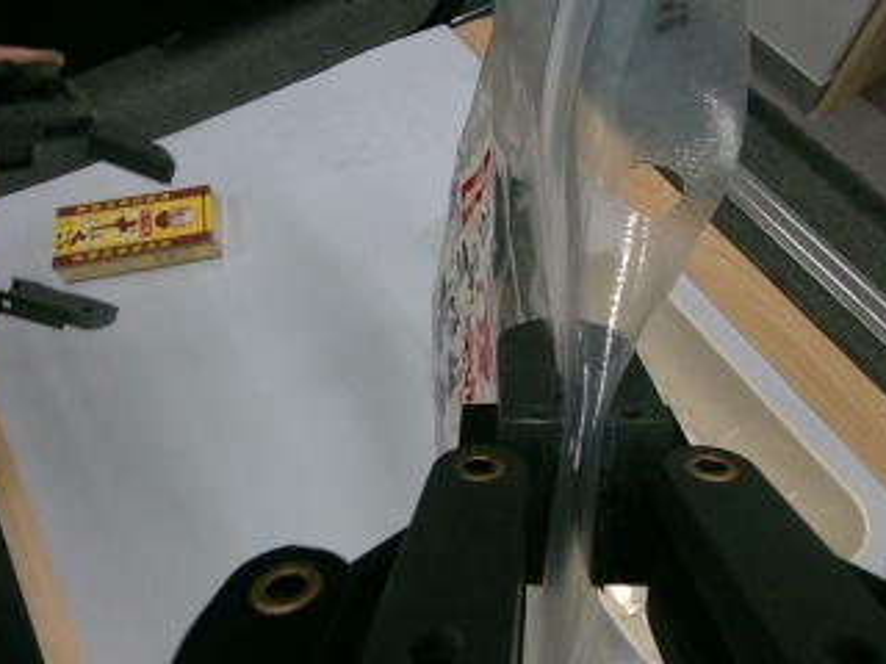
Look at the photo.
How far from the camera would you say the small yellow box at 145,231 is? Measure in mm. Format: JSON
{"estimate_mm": 475}

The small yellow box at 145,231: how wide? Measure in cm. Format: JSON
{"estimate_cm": 6.1}

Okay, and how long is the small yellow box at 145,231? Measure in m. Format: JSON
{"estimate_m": 0.124}

